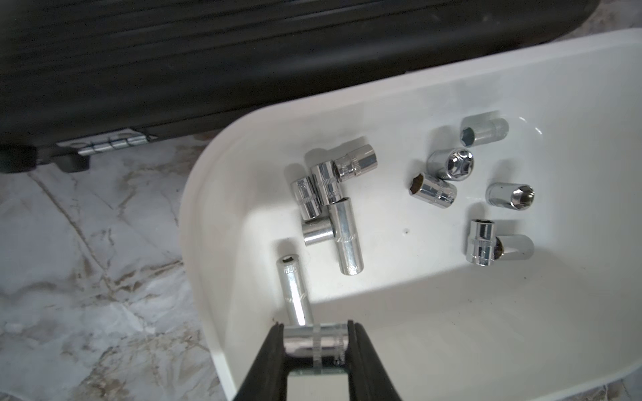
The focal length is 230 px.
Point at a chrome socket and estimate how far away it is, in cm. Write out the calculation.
Pixel: (435, 191)
Opposite edges: (412, 182), (454, 199)
Size in pixels = √((454 - 412)² + (199 - 182)²) = 45 px
Actual size ≈ 2.9 cm
Depth = focal length × actual size / size in pixels = 230 × 2.9 / 45 = 14.8 cm
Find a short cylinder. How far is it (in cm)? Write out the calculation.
Pixel: (507, 195)
Opposite edges: (509, 208), (510, 183)
Size in pixels = √((510 - 509)² + (208 - 183)²) = 25 px
Actual size ≈ 1.6 cm
Depth = focal length × actual size / size in pixels = 230 × 1.6 / 25 = 14.7 cm
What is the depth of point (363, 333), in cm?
8.5
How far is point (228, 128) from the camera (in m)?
0.085
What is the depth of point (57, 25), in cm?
7.9
